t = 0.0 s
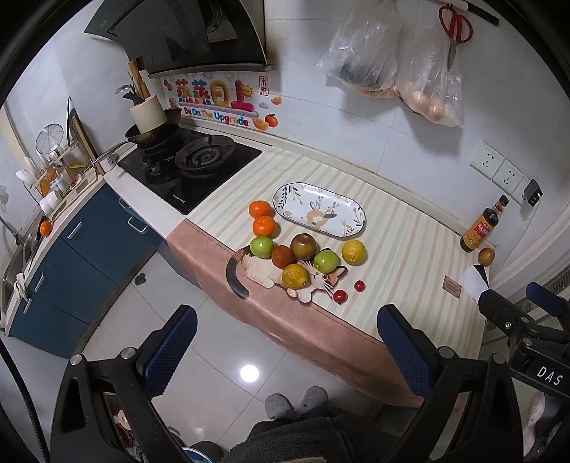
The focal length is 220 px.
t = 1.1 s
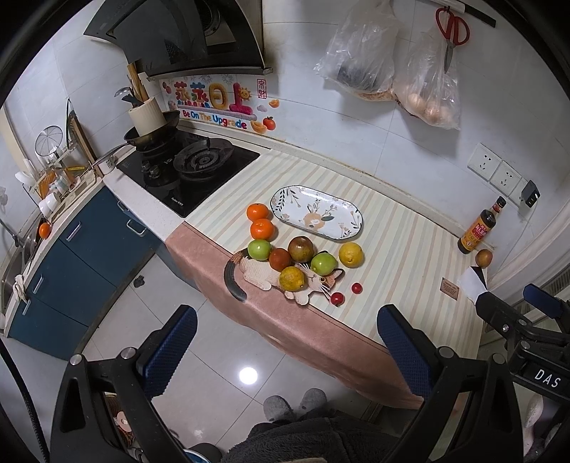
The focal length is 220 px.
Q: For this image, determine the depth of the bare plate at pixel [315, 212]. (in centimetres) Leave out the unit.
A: 65.3
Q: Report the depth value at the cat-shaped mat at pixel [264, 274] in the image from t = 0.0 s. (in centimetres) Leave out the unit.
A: 53.8
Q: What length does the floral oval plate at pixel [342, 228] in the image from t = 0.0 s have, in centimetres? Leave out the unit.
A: 28.3
